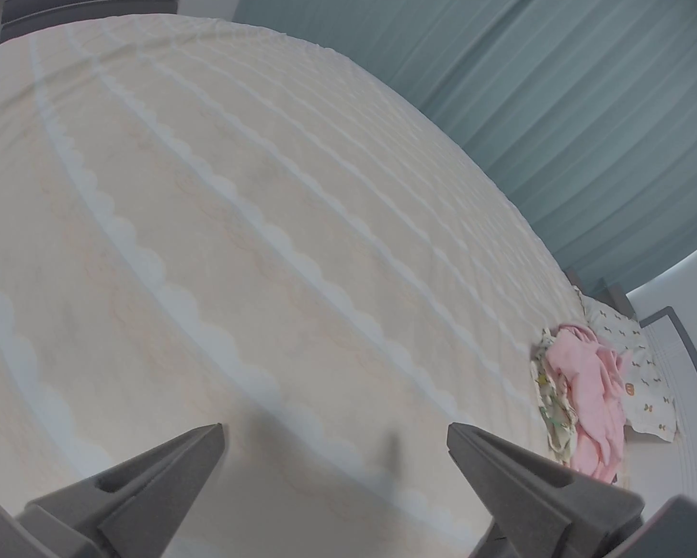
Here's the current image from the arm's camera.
**Tell me the distance from the viewpoint to pixel (443, 514).
[1] 23 cm [2] 11 cm**
[2]

**Tell me the distance from the viewpoint to pixel (335, 245).
[1] 5 cm [2] 12 cm [3] 19 cm [4] 8 cm**
[3]

**Tell me the distance from the viewpoint to pixel (286, 94).
[1] 32 cm [2] 48 cm [3] 108 cm [4] 72 cm**
[1]

**Tell me the distance from the viewpoint to pixel (437, 494).
[1] 12 cm [2] 7 cm [3] 20 cm**
[1]

